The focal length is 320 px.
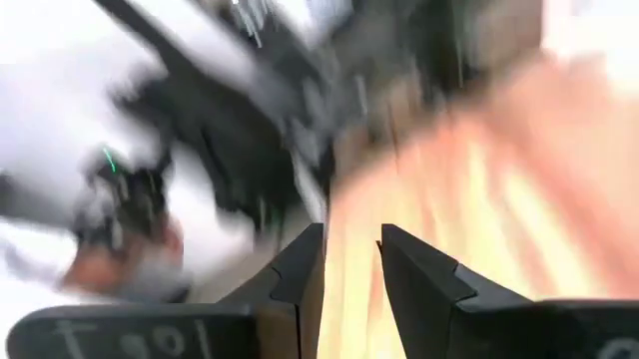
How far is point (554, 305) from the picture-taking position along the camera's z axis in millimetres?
36

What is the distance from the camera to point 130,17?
0.58 meters

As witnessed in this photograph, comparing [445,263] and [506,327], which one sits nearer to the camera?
[506,327]

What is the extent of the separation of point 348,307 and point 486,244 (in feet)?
0.76

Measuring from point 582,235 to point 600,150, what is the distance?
11.9 centimetres

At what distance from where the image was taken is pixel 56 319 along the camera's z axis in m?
0.04

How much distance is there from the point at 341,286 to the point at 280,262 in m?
0.51

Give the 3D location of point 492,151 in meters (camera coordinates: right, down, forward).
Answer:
(0.262, -0.044, 0.505)

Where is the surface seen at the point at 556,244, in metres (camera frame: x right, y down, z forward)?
(0.247, 0.070, 0.343)

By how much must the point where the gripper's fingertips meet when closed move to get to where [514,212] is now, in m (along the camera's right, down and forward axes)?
(0.228, 0.024, 0.297)

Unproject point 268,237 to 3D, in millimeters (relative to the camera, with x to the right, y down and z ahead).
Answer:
(-160, 164, 901)

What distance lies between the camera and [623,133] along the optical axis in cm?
37.0

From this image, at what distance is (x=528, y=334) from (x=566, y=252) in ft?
1.22

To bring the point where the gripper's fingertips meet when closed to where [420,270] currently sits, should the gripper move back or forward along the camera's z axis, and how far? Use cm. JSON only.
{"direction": "back", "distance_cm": 3.8}

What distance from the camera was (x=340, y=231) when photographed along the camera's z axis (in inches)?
26.61

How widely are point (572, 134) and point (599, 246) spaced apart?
172mm

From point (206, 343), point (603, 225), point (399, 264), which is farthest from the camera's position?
point (603, 225)

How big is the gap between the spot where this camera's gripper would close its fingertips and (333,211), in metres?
0.65

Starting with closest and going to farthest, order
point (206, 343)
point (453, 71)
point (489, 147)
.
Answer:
point (206, 343) → point (489, 147) → point (453, 71)

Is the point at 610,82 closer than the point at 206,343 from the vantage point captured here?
No

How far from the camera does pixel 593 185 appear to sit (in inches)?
13.98

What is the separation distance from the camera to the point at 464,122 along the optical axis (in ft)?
2.00

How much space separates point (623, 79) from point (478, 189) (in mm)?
206

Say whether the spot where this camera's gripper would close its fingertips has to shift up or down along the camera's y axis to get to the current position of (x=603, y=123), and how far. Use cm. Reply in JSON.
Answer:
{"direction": "up", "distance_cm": 8.7}

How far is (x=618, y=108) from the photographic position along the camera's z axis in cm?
39.4

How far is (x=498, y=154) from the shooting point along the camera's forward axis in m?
0.49

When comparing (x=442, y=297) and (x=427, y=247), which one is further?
(x=427, y=247)
